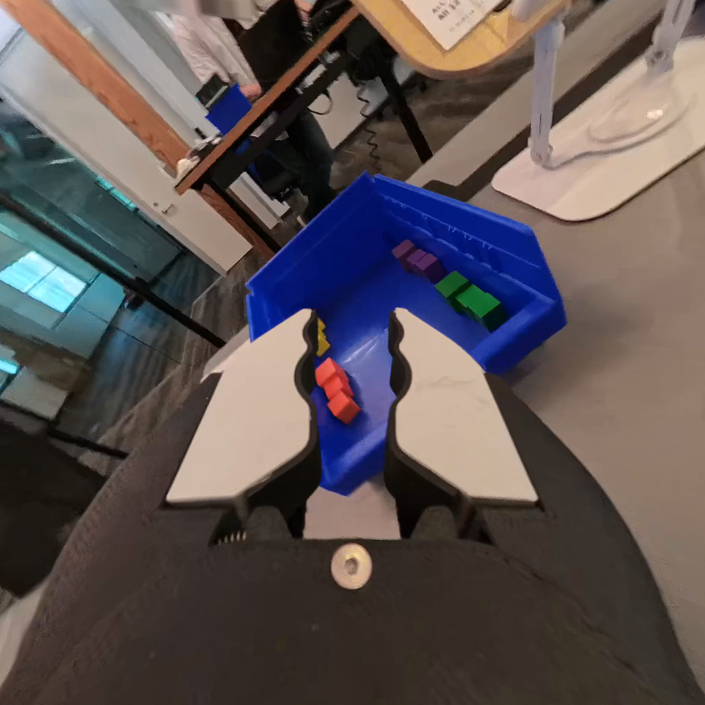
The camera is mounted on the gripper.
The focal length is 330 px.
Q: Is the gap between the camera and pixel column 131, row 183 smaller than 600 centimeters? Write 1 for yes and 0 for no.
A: 1
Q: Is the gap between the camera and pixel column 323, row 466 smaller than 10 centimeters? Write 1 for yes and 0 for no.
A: 0
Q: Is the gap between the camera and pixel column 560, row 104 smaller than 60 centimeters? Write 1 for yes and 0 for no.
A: 1
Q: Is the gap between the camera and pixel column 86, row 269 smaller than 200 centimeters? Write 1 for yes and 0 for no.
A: 0
